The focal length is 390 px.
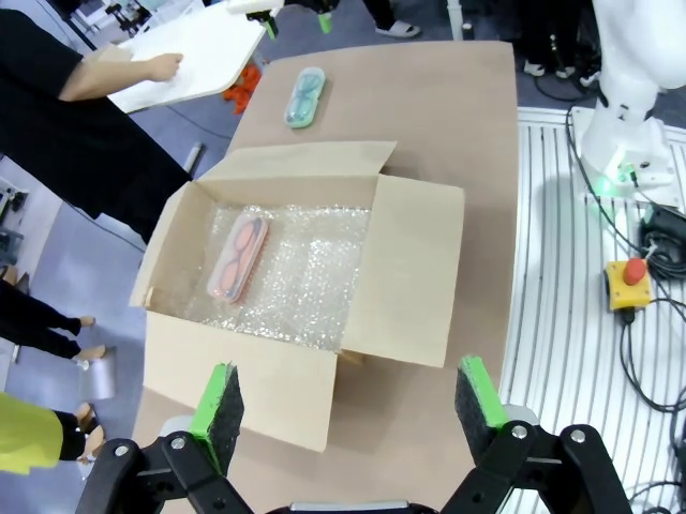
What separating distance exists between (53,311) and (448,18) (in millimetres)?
2919

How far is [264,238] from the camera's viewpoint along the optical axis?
661 mm

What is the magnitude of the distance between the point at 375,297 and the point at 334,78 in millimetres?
566

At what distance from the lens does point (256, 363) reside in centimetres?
48.9

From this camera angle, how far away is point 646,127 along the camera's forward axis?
1.802 ft

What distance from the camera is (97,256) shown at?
7.590ft

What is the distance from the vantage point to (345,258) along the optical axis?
603 mm

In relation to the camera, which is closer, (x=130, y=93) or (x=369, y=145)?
(x=369, y=145)

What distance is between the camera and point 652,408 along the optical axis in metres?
0.477

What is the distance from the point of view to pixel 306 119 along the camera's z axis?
75.1 centimetres

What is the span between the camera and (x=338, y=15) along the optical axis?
2387 mm

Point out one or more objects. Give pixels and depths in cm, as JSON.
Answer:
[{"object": "pale pink case", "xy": [238, 258], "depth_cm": 64.5}, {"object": "mint green case", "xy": [306, 96], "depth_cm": 76.6}, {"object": "open cardboard box", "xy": [402, 269], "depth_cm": 47.1}]

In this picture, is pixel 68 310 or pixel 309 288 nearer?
pixel 309 288

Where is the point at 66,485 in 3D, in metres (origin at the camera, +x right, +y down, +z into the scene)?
(-1.689, 1.367, 1.656)

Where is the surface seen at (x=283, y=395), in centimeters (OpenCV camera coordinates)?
(-7.5, 16.9, 47.1)

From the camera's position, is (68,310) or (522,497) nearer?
(522,497)

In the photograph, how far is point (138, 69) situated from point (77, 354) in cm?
180.6

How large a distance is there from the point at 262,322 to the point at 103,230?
2.400m
